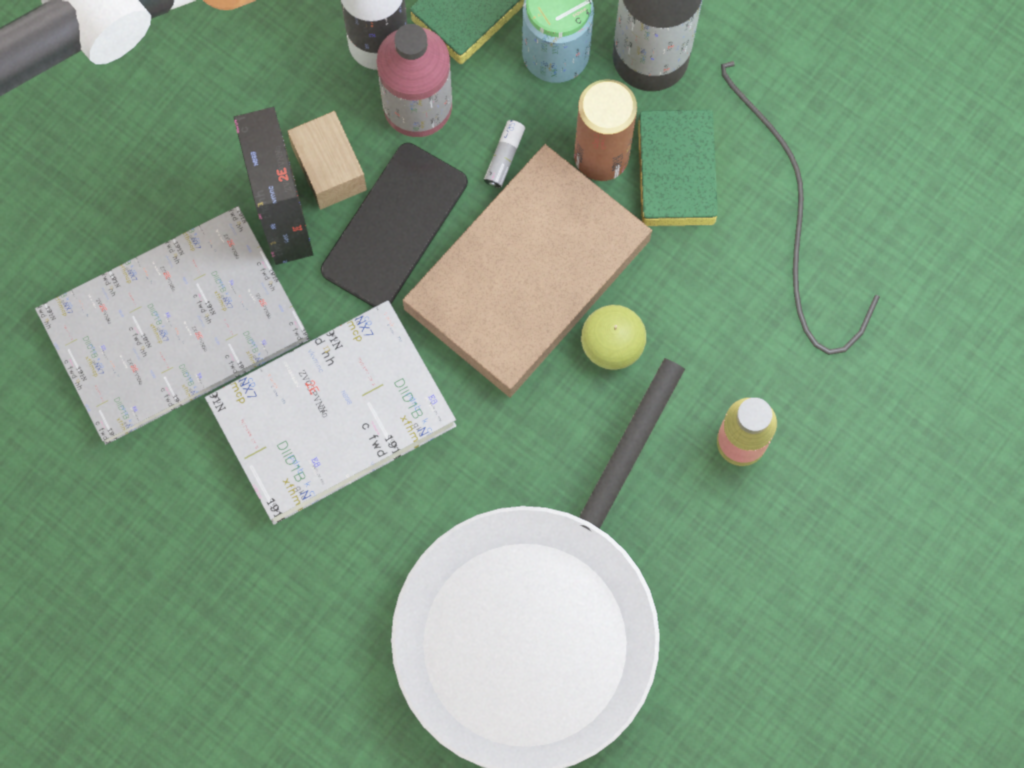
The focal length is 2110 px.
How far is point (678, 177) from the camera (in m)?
2.02
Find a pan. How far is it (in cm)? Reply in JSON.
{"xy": [533, 625], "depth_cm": 193.3}
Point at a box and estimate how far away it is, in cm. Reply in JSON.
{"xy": [527, 270], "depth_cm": 198.8}
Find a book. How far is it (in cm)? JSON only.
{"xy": [172, 325], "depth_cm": 199.1}
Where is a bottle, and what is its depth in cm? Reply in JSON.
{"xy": [746, 431], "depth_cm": 188.3}
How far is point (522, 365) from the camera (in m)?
1.96
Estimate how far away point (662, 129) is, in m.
2.03
